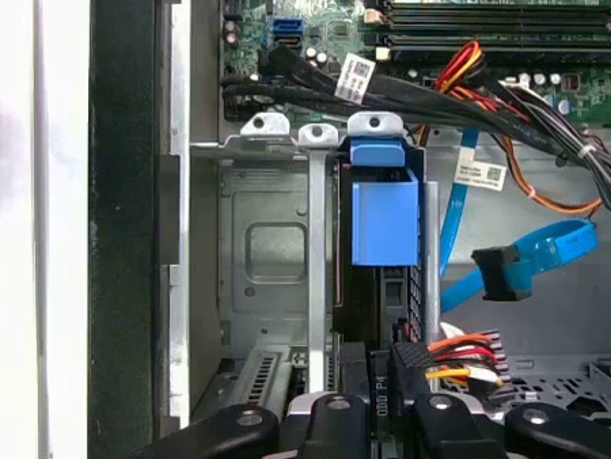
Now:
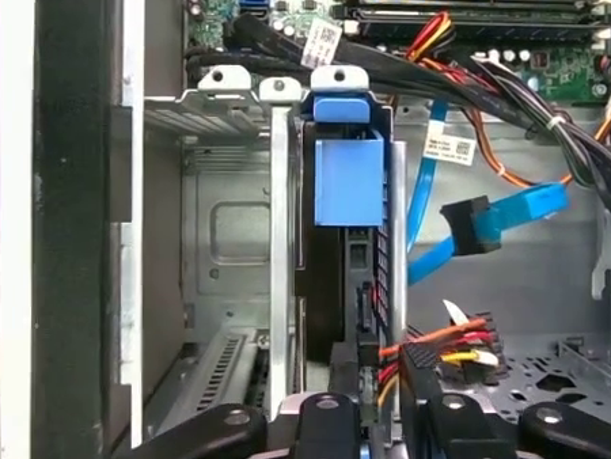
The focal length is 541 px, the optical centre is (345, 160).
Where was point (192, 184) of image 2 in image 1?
[228, 205]
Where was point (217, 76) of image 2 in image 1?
[258, 123]
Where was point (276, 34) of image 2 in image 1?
[310, 66]
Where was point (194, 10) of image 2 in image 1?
[230, 38]
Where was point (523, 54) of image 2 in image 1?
[554, 78]
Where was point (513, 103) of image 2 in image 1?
[544, 131]
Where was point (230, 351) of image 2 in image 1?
[265, 369]
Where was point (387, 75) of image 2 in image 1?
[419, 105]
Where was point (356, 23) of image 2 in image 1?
[387, 50]
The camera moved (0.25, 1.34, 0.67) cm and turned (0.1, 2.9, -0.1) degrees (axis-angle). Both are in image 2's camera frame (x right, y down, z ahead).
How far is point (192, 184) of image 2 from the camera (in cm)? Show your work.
In image 1: (228, 205)
Lens distortion: small
Without the rotation = (228, 205) rotated by (-0.1, -2.9, 0.1) degrees = (199, 206)
Parallax in y = 206 − 184 = 22 px
Pixels from centre = 206 − 160 = 46 px
Depth = (focal length × move down − pixels from centre × move ahead) ÷ parallax = (541 × 1.34 − 46 × 0.67) ÷ 22 = (724.94 − 30.82) ÷ 22 = 694.12 ÷ 22 = 31.6 cm
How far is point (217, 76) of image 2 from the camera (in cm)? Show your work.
In image 1: (258, 123)
Lens distortion: small
Without the rotation = (258, 123) rotated by (-0.1, -2.9, 0.1) degrees = (230, 123)
Parallax in y = 123 − 76 = 47 px
Pixels from centre = 123 − 160 = -37 px
Depth = (focal length × move down − pixels from centre × move ahead) ÷ parallax = (541 × 1.34 − (-37) × 0.67) ÷ 47 = (724.94 − (-24.79)) ÷ 47 = 749.73 ÷ 47 = 16.0 cm
